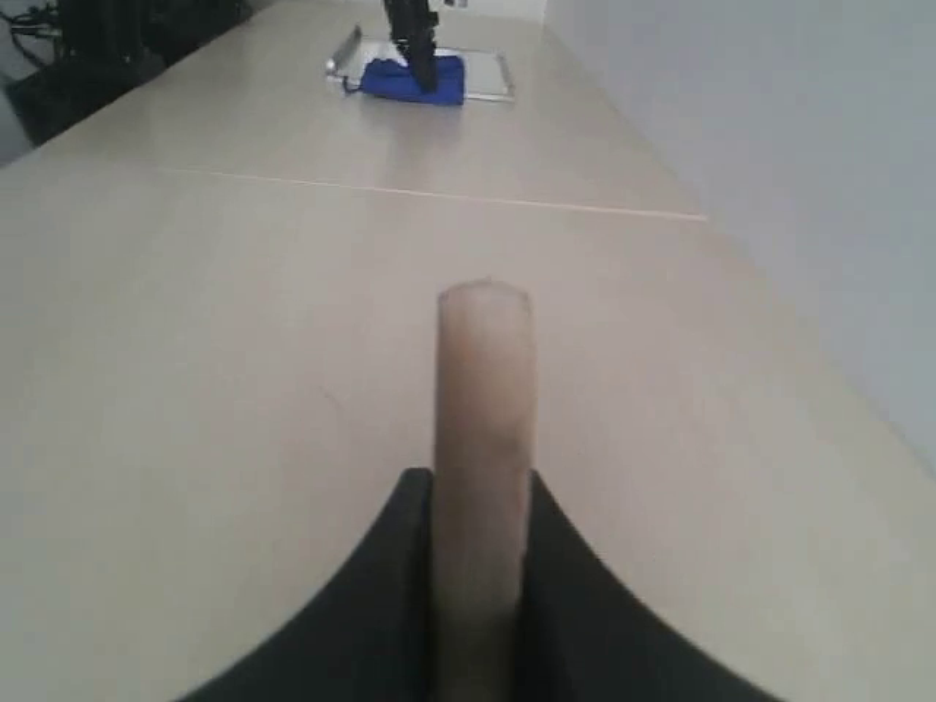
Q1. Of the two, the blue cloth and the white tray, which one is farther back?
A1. The white tray is further away.

